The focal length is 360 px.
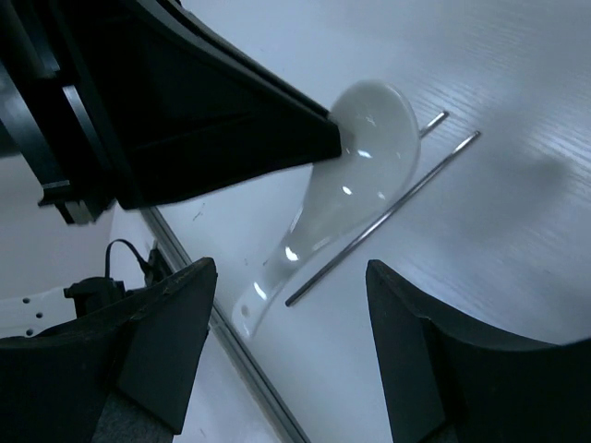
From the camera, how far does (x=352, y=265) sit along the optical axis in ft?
1.006

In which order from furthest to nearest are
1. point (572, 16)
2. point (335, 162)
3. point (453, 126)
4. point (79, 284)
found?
1. point (79, 284)
2. point (453, 126)
3. point (572, 16)
4. point (335, 162)

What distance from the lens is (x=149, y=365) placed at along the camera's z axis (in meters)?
0.087

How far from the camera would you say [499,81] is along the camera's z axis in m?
0.220

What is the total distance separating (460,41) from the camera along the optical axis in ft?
0.776

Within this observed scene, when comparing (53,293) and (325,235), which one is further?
(53,293)

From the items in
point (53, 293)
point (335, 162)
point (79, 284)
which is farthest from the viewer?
point (79, 284)

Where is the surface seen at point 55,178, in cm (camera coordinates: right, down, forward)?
(-8.1, -1.3, 11.8)

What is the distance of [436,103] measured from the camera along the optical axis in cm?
25.0

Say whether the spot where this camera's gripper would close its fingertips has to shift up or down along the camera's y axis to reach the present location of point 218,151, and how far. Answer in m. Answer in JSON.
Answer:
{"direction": "up", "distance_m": 0.044}

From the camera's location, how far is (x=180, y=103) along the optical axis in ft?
0.418

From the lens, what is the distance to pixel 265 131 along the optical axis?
138mm

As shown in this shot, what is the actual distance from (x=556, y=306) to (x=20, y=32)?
0.868ft

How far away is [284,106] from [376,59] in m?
0.183

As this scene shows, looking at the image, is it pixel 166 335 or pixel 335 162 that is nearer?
pixel 166 335

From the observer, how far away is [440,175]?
0.249 meters

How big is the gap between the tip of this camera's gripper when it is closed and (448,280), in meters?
0.145

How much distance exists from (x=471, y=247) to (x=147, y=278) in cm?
52.4

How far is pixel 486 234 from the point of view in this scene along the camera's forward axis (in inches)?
9.00

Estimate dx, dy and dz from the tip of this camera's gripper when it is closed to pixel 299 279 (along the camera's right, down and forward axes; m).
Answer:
(0.002, 0.040, 0.204)

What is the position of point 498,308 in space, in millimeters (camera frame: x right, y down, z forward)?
(122, 56, 225)

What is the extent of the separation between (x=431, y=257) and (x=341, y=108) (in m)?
0.144

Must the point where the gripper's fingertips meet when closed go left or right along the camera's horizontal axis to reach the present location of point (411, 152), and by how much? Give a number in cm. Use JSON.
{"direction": "right", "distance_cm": 4.3}

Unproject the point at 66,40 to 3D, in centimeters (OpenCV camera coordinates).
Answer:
(-6.9, -5.2, 10.4)

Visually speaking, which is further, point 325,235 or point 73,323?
point 325,235

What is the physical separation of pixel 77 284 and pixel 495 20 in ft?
1.634

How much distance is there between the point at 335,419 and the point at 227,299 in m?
0.192
